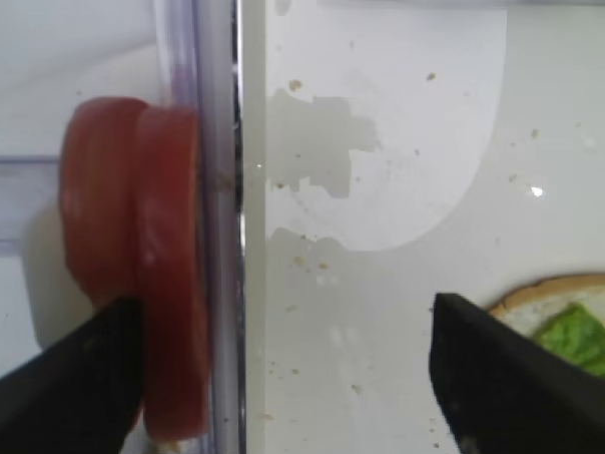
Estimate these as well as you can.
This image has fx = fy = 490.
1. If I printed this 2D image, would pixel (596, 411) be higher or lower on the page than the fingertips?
lower
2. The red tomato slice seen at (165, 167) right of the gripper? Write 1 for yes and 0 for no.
0
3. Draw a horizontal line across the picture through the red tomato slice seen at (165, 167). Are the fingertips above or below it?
below
